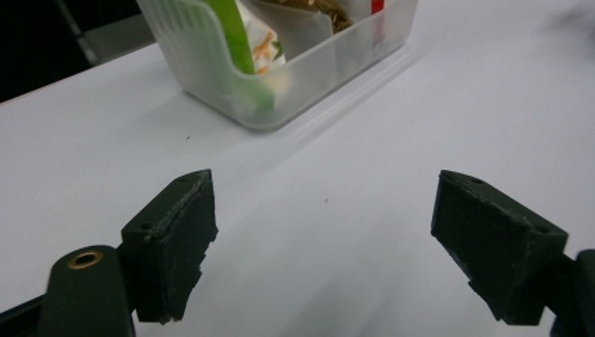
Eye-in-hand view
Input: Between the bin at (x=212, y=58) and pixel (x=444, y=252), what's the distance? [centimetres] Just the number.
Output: 18.0
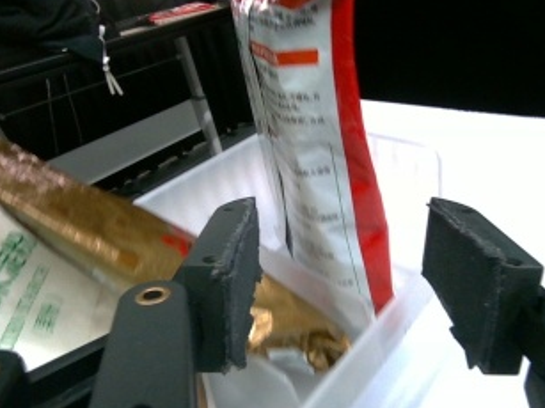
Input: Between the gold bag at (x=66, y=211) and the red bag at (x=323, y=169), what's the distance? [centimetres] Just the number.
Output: 10.4
